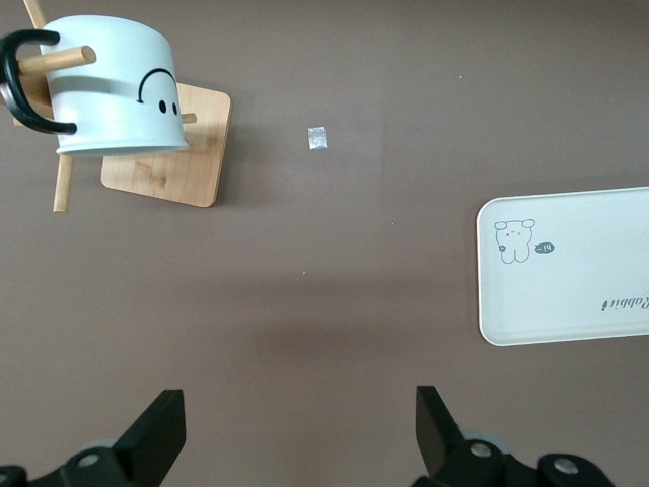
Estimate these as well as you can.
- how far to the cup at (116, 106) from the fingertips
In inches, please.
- Roughly 9 in.
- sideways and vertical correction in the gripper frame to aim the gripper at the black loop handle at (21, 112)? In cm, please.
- Go 18 cm left and 14 cm up.
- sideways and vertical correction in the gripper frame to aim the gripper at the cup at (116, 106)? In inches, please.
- You'd move 5 in left and 6 in up.
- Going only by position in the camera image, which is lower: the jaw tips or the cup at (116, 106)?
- The jaw tips are lower in the camera image.
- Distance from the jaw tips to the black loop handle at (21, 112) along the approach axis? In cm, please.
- Estimated 10 cm.
